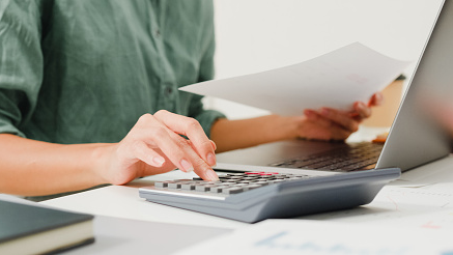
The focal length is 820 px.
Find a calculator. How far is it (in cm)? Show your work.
Position in the image: (270, 193)
Edges: (141, 197), (398, 176)
Span in the image = √((398 - 141)² + (197 - 176)²) = 258 px
Physical span ≈ 19.7 cm
Depth = focal length × physical span / span in the image = 820 × 19.7 / 258 = 62.6 cm
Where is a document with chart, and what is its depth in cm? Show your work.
Position in the image: (310, 82)
Edges: (179, 88), (407, 63)
Span in the image = √((407 - 179)² + (88 - 63)²) = 229 px
Physical span ≈ 23.6 cm
Depth = focal length × physical span / span in the image = 820 × 23.6 / 229 = 84.5 cm
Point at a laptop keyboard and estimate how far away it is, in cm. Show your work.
Position in the image: (338, 159)
Edges: (270, 165), (379, 153)
Span in the image = √((379 - 270)² + (165 - 153)²) = 110 px
Physical span ≈ 11.6 cm
Depth = focal length × physical span / span in the image = 820 × 11.6 / 110 = 86.5 cm
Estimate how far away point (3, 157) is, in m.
0.813
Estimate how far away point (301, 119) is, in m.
1.077
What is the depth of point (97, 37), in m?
0.988
